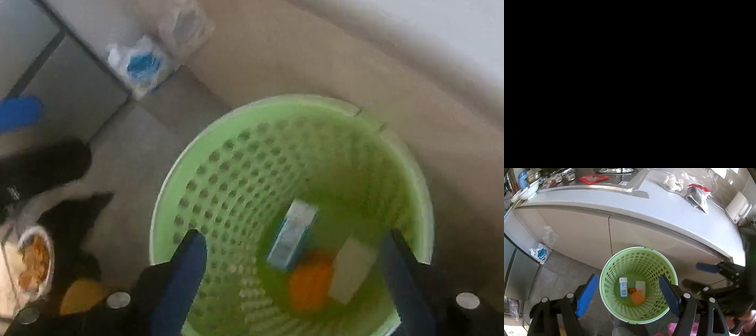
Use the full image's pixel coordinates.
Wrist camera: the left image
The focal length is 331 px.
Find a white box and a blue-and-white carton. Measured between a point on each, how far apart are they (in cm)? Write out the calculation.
White box: pixel (352, 267), depth ≈ 48.1 cm
Blue-and-white carton: pixel (293, 232), depth ≈ 47.9 cm
Offset across the image ≈ 10.8 cm
Depth offset = 48.1 - 47.9 = 0.2 cm
Total distance = sqrt(offset across the image^2 + depth offset^2) = sqrt(10.8^2 + 0.2^2) = 10.8 cm
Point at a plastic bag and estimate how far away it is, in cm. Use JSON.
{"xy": [141, 62], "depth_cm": 124.2}
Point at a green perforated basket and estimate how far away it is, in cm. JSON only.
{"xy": [207, 174], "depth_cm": 36.9}
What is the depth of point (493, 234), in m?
0.254
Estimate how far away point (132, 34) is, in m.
1.270
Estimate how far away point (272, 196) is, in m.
0.495
